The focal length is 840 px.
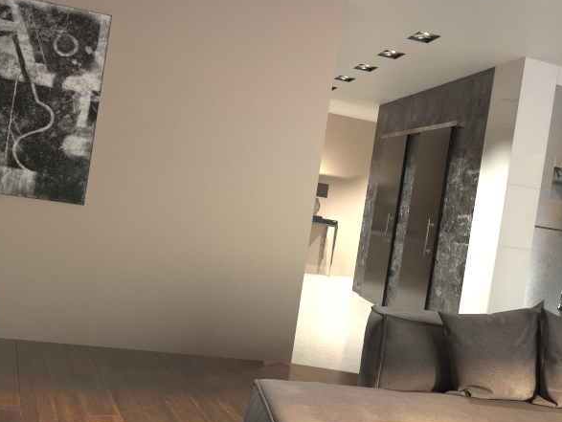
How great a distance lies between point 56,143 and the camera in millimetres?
5423

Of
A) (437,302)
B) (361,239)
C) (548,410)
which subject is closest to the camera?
(548,410)

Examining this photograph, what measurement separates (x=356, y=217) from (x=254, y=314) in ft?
25.9

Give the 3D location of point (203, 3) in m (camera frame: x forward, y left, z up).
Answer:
(5.53, 0.47, 1.31)

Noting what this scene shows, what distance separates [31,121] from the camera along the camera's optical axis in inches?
213

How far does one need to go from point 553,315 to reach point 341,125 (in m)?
10.2

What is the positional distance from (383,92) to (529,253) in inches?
150

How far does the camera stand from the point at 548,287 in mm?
6754

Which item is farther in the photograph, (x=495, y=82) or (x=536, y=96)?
(x=495, y=82)

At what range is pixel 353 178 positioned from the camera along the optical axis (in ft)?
43.8

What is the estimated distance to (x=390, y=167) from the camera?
1005 cm

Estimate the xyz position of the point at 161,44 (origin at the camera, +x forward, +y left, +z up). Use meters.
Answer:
(5.51, 0.72, 1.03)

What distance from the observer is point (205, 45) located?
554 centimetres

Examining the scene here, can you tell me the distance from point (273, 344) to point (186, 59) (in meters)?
1.91

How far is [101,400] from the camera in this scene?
422 cm

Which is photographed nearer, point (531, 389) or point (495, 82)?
point (531, 389)

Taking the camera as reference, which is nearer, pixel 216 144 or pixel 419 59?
pixel 216 144

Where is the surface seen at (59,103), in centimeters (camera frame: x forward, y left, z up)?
(542, 129, 64)

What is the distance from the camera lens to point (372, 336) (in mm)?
3428

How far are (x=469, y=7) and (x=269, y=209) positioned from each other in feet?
6.11

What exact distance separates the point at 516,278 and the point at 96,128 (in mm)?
3393

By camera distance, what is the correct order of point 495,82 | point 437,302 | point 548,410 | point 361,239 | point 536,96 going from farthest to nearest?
point 361,239
point 437,302
point 495,82
point 536,96
point 548,410

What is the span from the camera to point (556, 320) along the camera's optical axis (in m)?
3.22
